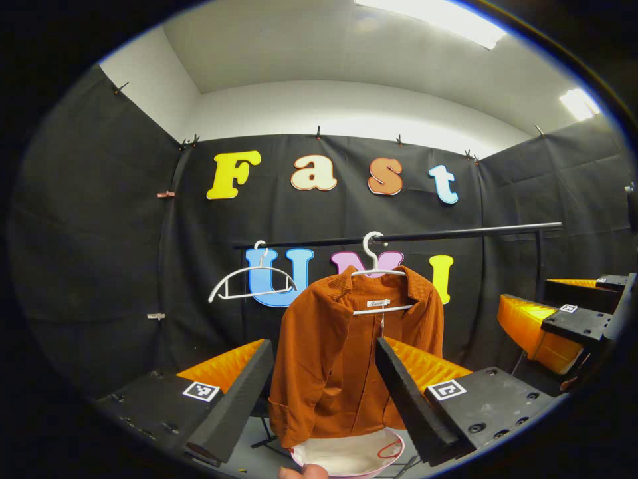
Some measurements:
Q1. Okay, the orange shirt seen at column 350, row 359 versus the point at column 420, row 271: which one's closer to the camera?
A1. the orange shirt seen at column 350, row 359

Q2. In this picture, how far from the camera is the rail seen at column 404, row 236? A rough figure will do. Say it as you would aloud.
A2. seventeen inches

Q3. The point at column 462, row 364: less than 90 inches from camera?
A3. yes

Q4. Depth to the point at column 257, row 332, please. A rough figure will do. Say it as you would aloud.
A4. thirty-six inches

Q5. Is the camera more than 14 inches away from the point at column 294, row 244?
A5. yes

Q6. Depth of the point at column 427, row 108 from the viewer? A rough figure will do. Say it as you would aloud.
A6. fifty-three inches

